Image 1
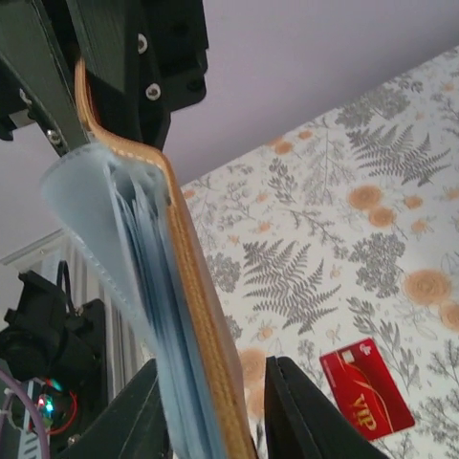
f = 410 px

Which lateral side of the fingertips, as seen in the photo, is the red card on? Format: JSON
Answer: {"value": "right"}
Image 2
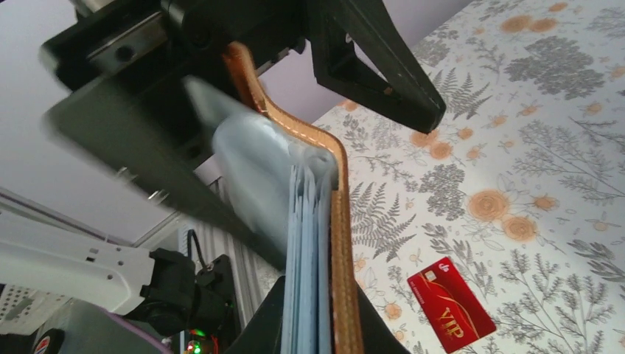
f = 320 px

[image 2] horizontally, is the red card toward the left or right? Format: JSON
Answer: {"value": "right"}
